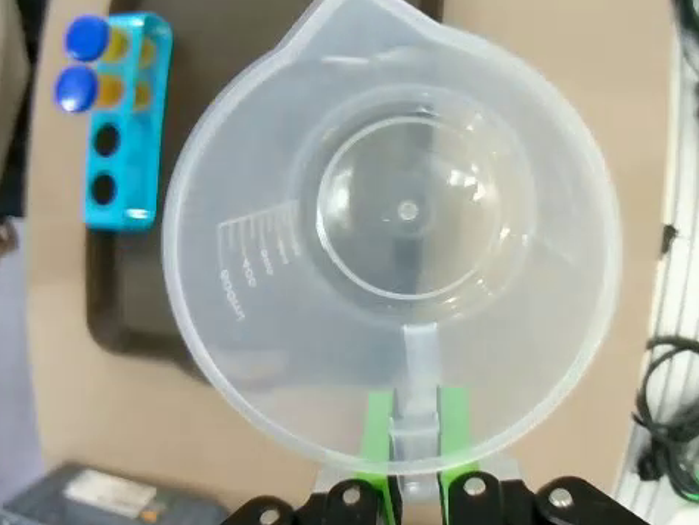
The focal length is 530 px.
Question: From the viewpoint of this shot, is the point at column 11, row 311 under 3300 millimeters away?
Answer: yes

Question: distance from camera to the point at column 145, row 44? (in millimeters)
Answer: 388 millimeters

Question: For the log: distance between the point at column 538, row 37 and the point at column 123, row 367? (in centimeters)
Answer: 48.1 centimeters

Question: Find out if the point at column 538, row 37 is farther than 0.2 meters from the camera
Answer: yes

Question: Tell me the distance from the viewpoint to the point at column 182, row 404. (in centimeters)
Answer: 47.6 centimeters

